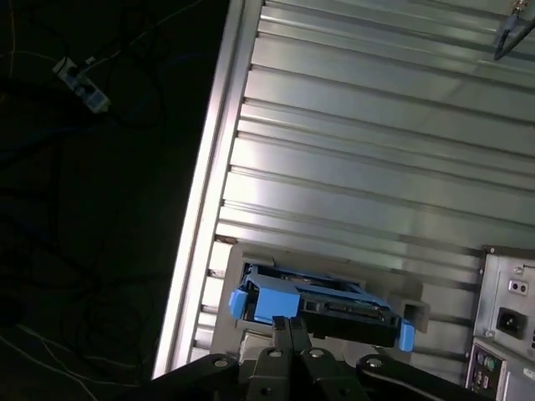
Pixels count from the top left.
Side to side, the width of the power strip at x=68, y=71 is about 0.07 meters.
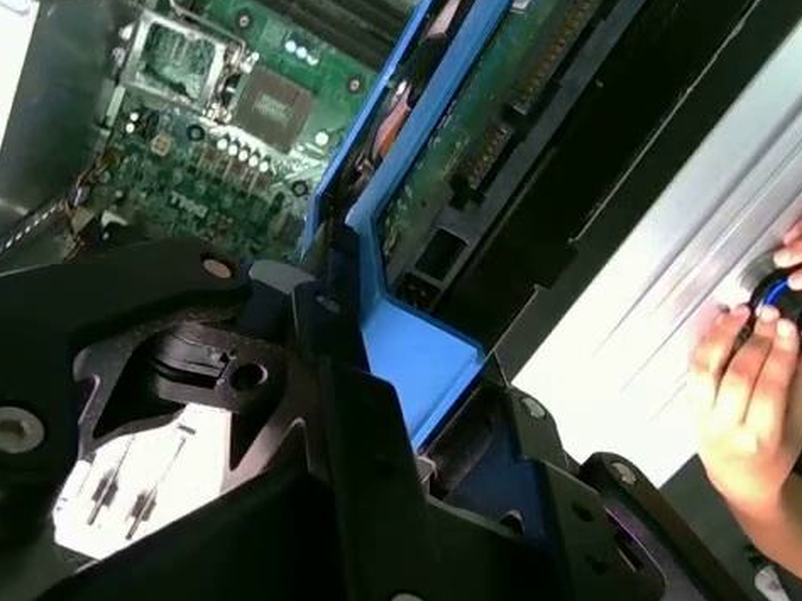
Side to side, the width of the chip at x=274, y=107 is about 0.04 meters.
